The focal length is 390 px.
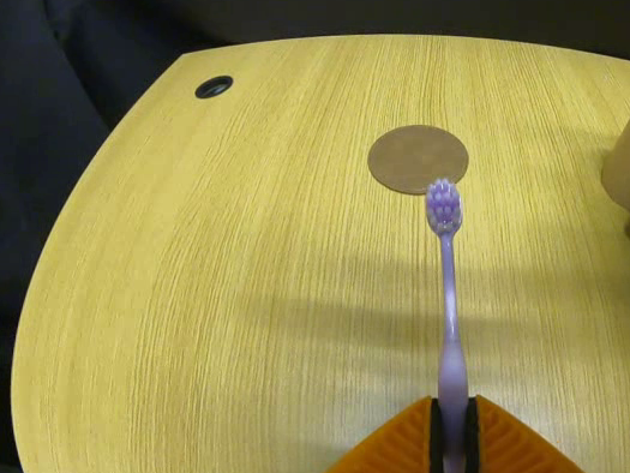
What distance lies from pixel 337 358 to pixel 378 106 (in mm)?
275

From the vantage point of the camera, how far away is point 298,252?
0.924ft

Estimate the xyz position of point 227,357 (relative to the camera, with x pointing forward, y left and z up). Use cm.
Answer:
(24.8, 6.5, -8.9)

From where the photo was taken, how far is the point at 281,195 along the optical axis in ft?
1.036

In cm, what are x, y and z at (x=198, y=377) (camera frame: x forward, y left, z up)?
(24.4, 8.8, -10.5)

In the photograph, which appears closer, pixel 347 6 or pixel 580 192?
pixel 580 192

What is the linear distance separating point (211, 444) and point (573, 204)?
0.347 meters

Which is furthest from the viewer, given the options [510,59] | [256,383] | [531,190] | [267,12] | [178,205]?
[267,12]

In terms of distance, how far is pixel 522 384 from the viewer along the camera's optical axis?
0.197 metres

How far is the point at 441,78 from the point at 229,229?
11.69 inches

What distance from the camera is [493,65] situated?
405mm

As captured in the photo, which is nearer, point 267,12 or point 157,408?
point 157,408

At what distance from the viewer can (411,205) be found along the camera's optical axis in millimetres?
290

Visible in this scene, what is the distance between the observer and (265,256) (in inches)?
11.23

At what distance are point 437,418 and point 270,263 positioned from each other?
0.186m

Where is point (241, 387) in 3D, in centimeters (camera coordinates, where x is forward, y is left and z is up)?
(23.5, 5.5, -10.8)

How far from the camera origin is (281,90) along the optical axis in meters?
0.408

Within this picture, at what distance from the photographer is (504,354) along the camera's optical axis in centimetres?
21.1

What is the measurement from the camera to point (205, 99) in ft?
1.403

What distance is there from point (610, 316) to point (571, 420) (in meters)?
0.093

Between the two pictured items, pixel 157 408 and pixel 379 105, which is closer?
pixel 157 408

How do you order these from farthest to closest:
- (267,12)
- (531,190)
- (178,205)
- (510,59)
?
(267,12), (510,59), (178,205), (531,190)

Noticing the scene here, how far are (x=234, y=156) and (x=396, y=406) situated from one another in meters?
0.275
